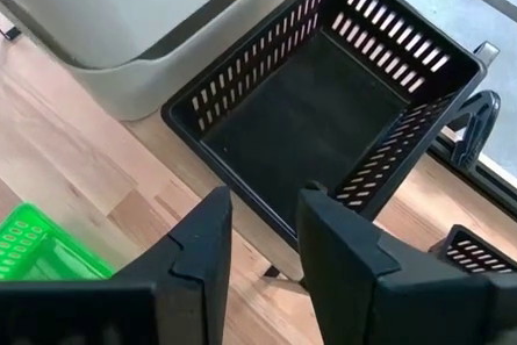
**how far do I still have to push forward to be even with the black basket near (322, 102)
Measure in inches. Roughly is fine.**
The black basket near (322, 102) is 6 inches ahead.

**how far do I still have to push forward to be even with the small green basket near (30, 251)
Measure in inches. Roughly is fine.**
The small green basket near (30, 251) is 8 inches ahead.

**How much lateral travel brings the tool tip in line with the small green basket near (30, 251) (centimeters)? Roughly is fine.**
Roughly 20 centimeters left.

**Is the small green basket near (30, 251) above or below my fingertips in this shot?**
In the shot, the small green basket near (30, 251) is below the fingertips.

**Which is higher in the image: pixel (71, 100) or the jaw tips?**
In the image, pixel (71, 100) appears higher than the jaw tips.

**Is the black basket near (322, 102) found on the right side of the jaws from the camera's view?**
yes

